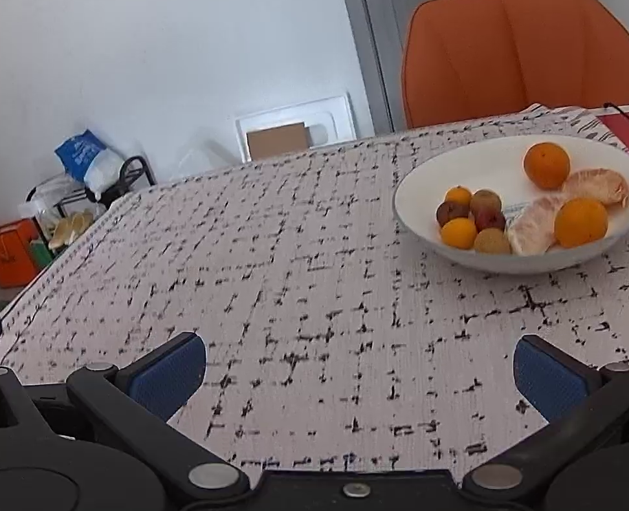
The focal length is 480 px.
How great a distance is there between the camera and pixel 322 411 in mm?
265

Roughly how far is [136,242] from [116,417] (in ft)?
1.65

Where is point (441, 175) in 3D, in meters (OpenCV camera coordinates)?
(0.113, -0.072, 0.421)

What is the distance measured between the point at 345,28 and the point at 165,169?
3.271 ft

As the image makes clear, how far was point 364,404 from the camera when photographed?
261mm

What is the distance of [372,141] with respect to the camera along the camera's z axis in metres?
0.63

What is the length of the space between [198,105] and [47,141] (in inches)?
34.00

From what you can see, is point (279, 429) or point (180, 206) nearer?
point (279, 429)

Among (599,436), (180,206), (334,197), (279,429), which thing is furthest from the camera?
(180,206)

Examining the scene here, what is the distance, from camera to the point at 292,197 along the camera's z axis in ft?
1.73

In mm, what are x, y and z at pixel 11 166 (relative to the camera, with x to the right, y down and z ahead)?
(-1616, -434, 2170)

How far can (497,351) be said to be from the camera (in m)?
0.27

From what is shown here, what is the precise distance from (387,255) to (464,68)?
56.0 centimetres

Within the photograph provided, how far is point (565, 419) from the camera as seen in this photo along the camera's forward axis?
2.67 inches

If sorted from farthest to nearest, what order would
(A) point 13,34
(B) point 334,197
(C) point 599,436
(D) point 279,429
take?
(A) point 13,34, (B) point 334,197, (D) point 279,429, (C) point 599,436

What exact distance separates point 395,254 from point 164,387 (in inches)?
11.42

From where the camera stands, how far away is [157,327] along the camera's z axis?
0.38m

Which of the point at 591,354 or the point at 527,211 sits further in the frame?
the point at 527,211

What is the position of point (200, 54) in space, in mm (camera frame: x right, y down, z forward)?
(-472, -797, 1786)

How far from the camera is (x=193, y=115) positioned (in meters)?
1.93

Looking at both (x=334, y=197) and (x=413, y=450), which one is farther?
(x=334, y=197)

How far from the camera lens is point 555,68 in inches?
30.63

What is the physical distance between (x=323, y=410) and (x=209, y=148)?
5.909ft
